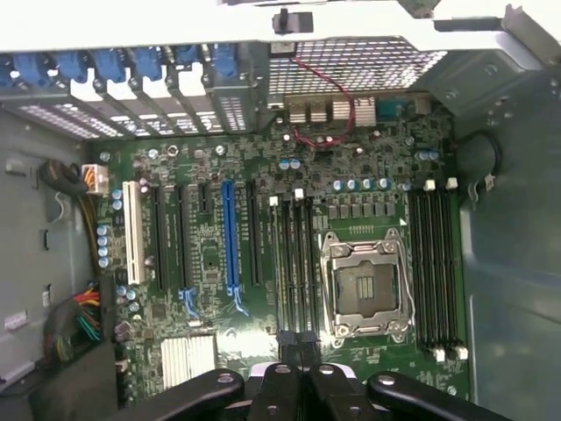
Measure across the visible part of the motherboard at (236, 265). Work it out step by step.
Real size ≈ 31.9 cm
Edges: (108, 274), (459, 252)
Size in pixels = √((459 − 108)² + (274 − 252)²) = 352 px
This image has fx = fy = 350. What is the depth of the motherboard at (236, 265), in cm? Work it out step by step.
Distance from the camera = focal length × real size / size in pixels = 350 × 31.9 / 352 = 31.7 cm
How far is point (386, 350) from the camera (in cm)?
31.4
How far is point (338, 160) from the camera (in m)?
0.315
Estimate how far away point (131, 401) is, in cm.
30.3
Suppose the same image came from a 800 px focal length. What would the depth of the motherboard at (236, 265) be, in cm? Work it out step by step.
Distance from the camera = focal length × real size / size in pixels = 800 × 31.9 / 352 = 72.5 cm
